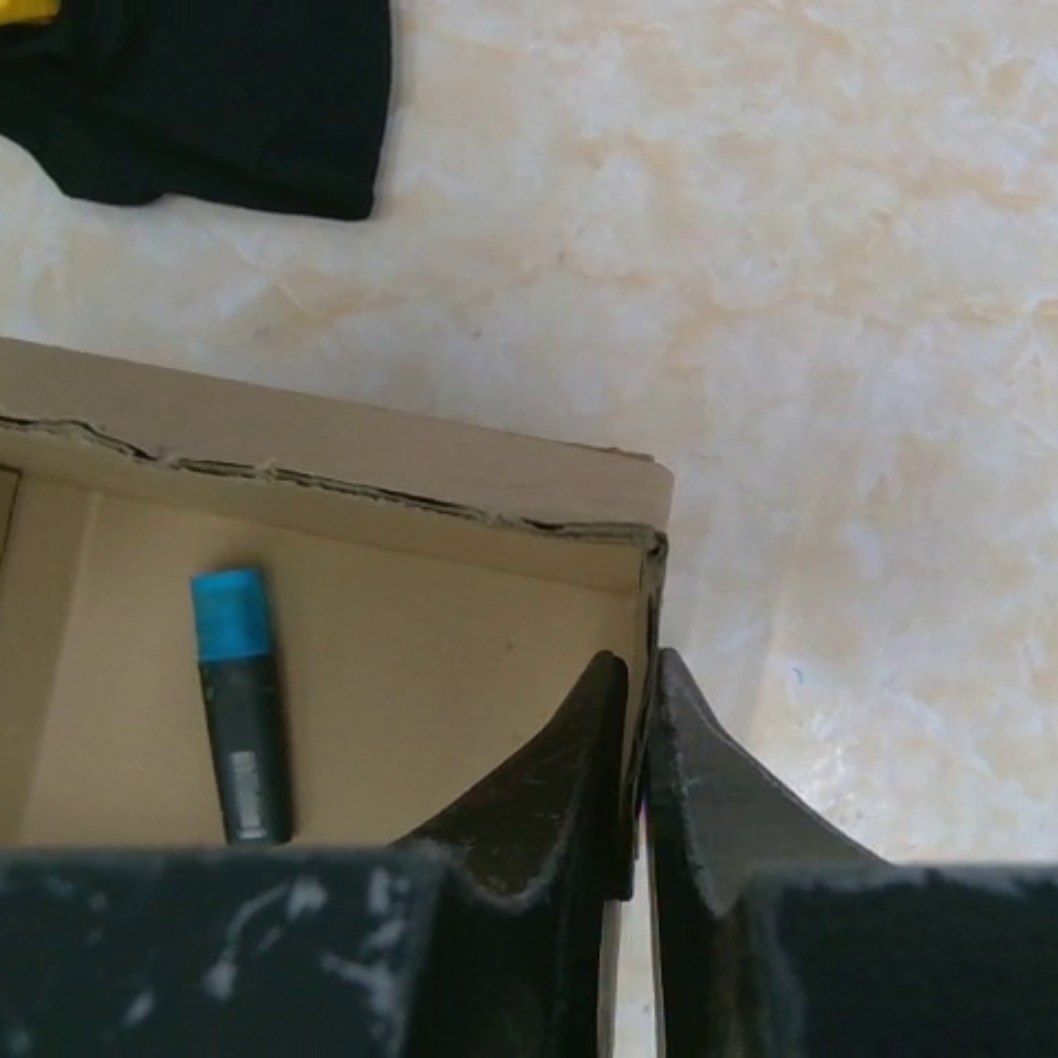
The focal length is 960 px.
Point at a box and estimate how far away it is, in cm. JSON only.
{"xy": [34, 673], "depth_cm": 36.3}
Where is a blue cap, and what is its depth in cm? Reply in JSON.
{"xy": [230, 594], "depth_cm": 34.8}
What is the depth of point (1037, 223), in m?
0.40
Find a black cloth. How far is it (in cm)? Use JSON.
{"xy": [210, 100], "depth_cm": 38.1}
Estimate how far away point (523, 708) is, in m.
0.37
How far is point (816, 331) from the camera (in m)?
0.39
